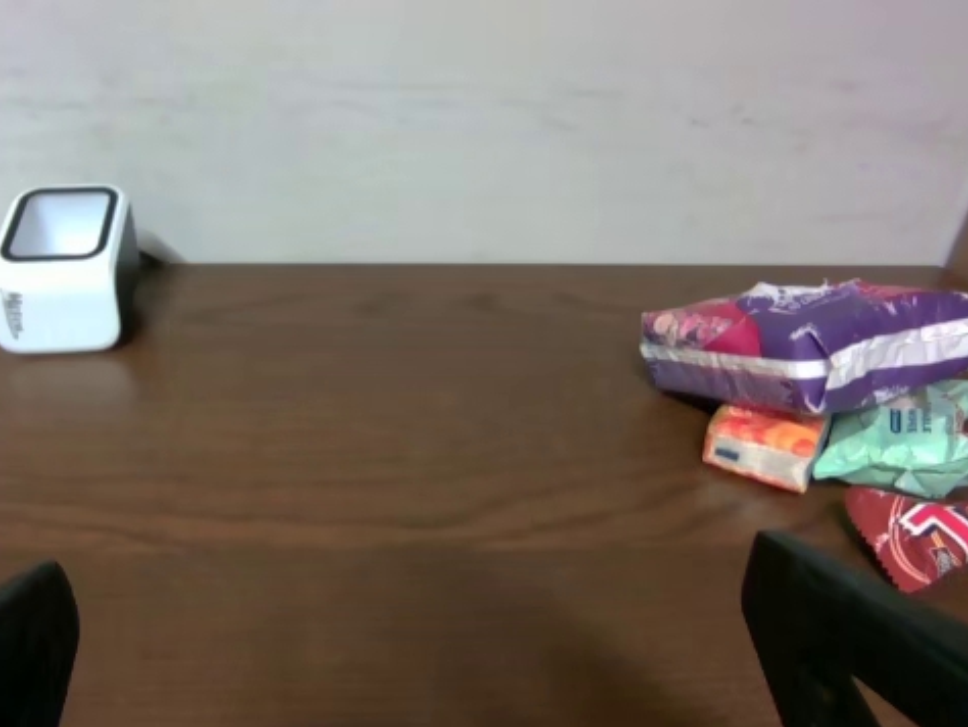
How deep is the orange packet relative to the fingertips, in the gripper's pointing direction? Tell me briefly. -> The axial distance from the jaws to the orange packet is 23.6cm.
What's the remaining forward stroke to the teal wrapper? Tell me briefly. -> Along the tool axis, the teal wrapper sits beyond the tool tip by 22.5cm.
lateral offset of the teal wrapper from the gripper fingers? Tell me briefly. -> The lateral move that lines the hand up with the teal wrapper is 26.4cm right.
